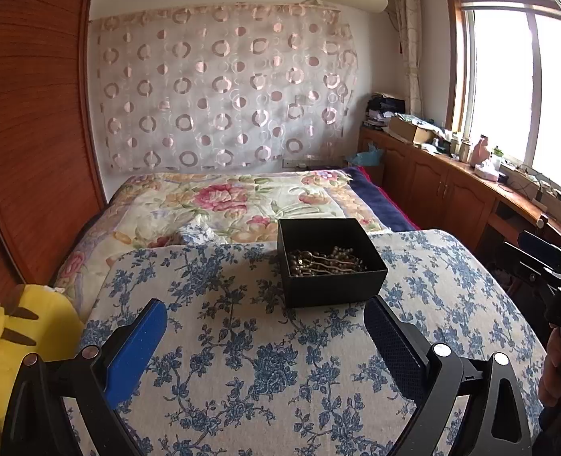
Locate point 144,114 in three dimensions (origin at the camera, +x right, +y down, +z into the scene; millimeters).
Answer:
(-1130, -957, 1681)

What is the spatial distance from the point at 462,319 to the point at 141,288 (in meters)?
0.478

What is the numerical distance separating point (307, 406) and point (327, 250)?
0.251 meters

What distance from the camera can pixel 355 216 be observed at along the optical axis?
3.599ft

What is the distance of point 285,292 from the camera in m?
0.300

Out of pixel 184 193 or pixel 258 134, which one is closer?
pixel 184 193

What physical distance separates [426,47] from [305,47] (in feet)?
3.666

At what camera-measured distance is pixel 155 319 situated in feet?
0.311

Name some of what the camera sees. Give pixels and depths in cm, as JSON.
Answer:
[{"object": "floral quilt", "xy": [227, 198], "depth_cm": 119.5}, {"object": "black box", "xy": [331, 278], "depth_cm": 27.8}, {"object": "blue-flowered cloth", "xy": [247, 378], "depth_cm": 21.8}]

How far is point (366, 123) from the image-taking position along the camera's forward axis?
2.129 metres

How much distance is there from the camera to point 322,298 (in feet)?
0.976

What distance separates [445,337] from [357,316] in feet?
0.444

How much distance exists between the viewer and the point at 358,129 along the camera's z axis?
7.150 ft

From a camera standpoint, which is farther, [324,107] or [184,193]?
[324,107]

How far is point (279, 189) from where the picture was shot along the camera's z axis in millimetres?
1303

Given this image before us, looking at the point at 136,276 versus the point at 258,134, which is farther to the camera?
the point at 258,134

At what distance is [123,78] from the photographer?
1.452m

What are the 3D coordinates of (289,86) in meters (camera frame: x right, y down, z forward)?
(0.091, -1.204, 1.850)
